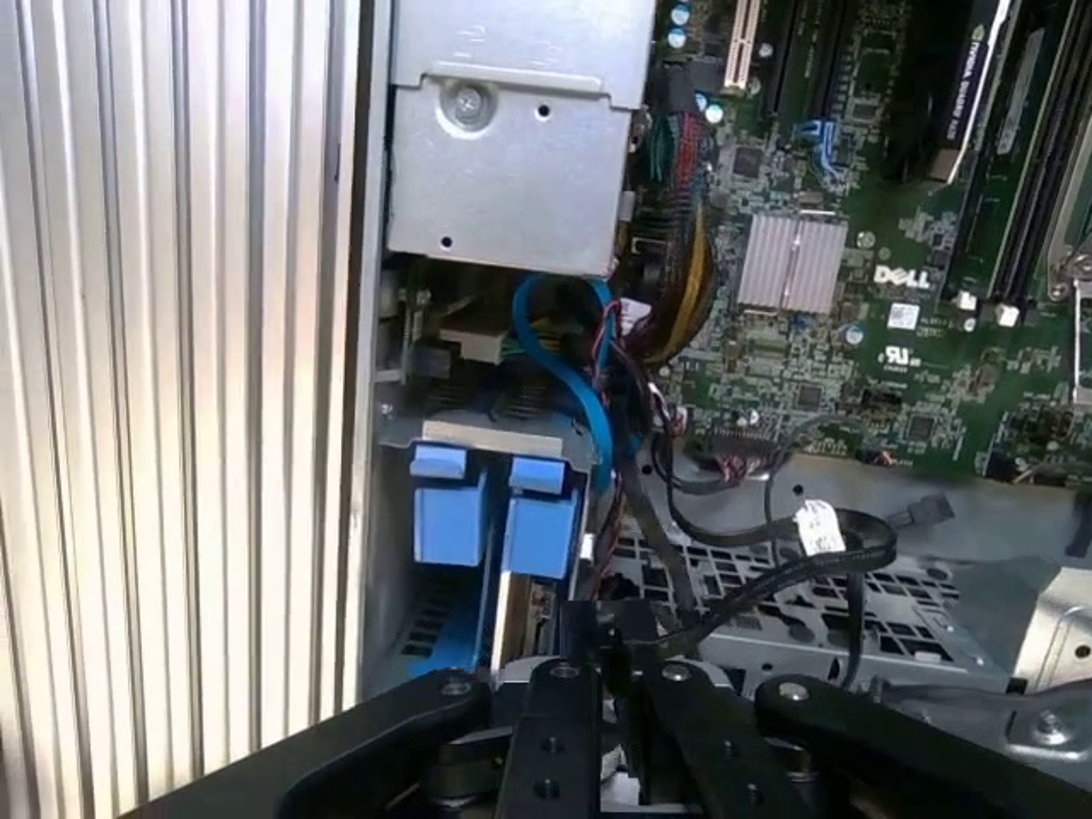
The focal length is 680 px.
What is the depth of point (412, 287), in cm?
21.3
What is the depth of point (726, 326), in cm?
32.8
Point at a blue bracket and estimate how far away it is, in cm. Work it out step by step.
Position in the image: (540, 528)
Endpoints: (508, 515), (574, 522)
Size in pixels = √((574 - 508)² + (522 - 515)²) = 66 px
Physical size ≈ 2.1 cm
Distance = focal length · physical size / size in pixels = 680 · 2.1 / 66 = 21.6 cm
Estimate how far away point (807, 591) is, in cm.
33.0
